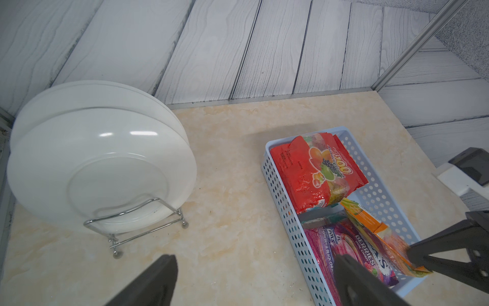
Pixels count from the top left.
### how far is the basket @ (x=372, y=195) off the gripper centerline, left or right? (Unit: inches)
Right 11.8 inches

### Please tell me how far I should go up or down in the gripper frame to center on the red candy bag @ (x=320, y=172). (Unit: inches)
Down 3.0 inches

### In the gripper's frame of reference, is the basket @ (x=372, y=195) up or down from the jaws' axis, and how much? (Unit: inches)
Down 6.7 inches

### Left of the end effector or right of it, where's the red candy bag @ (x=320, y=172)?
Right

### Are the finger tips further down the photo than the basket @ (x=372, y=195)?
Yes

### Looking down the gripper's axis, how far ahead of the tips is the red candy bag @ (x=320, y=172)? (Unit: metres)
0.221 metres

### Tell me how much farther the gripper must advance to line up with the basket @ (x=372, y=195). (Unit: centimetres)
27.7 centimetres

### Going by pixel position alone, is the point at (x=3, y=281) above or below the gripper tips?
Below

